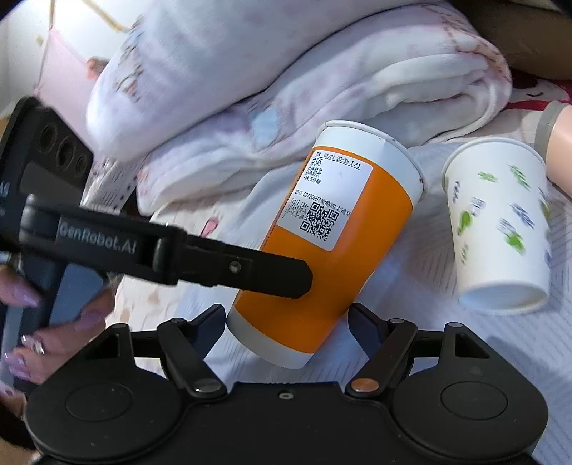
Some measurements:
The depth of the surface at (185,300) is 301 mm.
Behind the surface at (161,432), at a greater camera distance, sits the surface at (232,124), by 287 mm.
From the viewpoint of this photo, the surface at (312,118) is 250 mm away.
The distance of the surface at (232,124) from the surface at (242,192) is about 110 mm.
